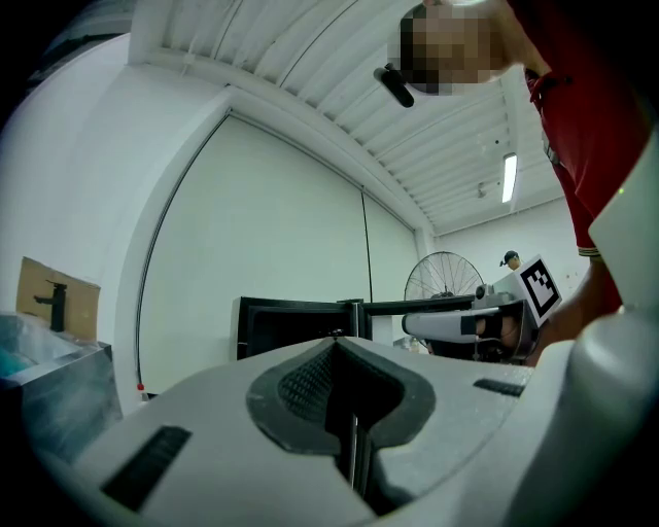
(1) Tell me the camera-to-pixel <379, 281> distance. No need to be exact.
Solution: The depth is 185 centimetres.
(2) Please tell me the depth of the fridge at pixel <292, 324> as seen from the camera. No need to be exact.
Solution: 48 centimetres.
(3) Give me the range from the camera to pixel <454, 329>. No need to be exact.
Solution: Estimated at 13 centimetres.
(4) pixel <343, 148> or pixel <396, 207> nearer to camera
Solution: Pixel <343, 148>, I think.
